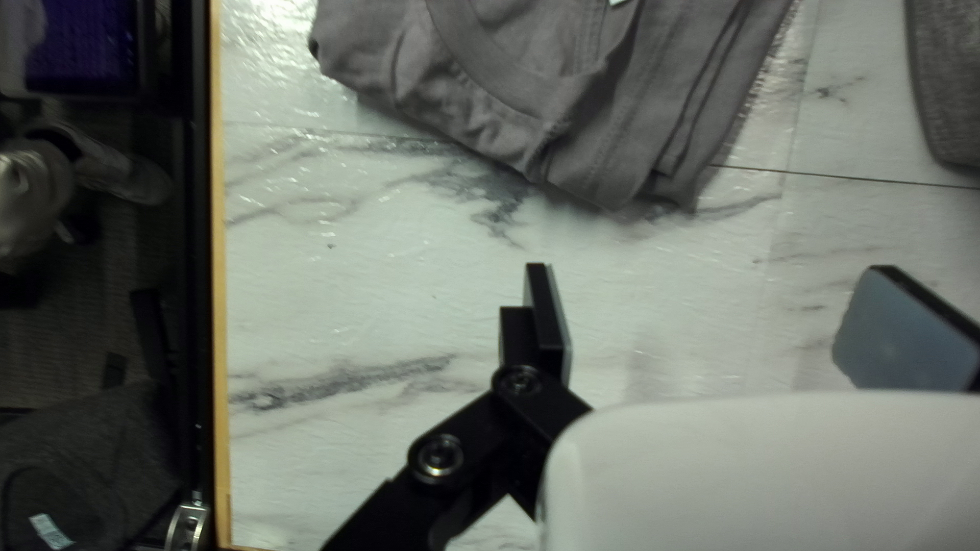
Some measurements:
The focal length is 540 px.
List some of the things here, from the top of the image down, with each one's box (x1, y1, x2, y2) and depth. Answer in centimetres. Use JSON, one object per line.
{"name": "dark gray fabric", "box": [310, 0, 790, 209], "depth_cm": 24.8}
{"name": "dark gray fabric", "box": [905, 0, 980, 167], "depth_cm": 23.2}
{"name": "white sneaker", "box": [23, 122, 173, 206], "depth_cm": 110.7}
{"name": "dark gray fabric", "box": [0, 381, 178, 551], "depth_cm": 49.7}

